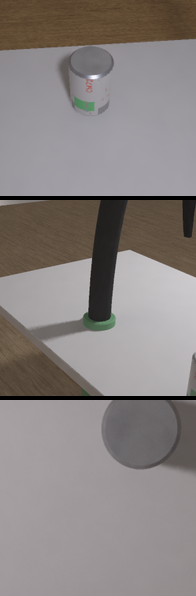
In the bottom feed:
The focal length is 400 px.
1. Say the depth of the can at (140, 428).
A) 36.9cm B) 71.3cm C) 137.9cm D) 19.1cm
A
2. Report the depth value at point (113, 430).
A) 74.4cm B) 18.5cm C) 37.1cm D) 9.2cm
C
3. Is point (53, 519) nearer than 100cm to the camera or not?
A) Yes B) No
A
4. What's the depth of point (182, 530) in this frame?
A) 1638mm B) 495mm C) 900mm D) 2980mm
B
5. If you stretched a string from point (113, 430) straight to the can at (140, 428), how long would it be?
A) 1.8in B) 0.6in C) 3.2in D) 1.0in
D
